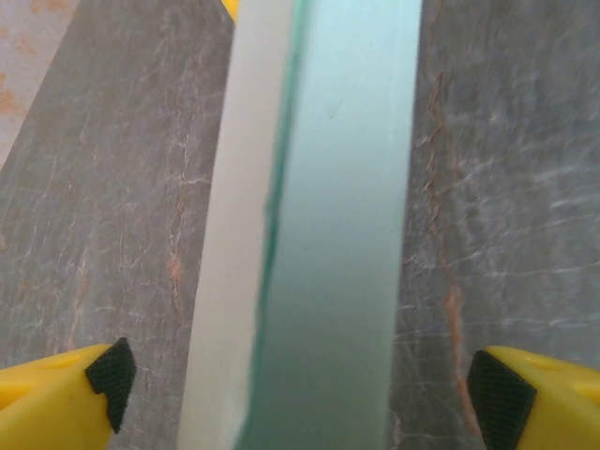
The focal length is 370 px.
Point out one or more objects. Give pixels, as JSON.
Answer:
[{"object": "box", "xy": [328, 235]}]

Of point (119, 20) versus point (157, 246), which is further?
point (119, 20)

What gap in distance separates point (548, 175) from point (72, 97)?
1.451 feet

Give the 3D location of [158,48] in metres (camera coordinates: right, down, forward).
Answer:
(-0.126, -0.164, 0.337)

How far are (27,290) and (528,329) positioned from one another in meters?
0.374

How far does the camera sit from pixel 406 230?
0.568ft

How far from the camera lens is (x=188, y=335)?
0.218 meters

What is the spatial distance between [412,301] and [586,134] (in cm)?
9.8

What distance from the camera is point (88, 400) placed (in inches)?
3.02

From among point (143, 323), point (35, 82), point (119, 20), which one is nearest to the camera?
point (143, 323)

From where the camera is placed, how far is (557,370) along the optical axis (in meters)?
0.074

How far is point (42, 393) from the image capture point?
0.215ft

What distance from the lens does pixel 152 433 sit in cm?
21.0

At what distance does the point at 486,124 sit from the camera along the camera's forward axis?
17.0cm

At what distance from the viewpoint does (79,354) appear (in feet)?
0.272

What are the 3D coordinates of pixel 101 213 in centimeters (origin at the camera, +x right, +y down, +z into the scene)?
(-15.9, -1.0, 30.2)

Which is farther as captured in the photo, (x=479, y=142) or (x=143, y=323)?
(x=143, y=323)

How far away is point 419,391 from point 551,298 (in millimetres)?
62
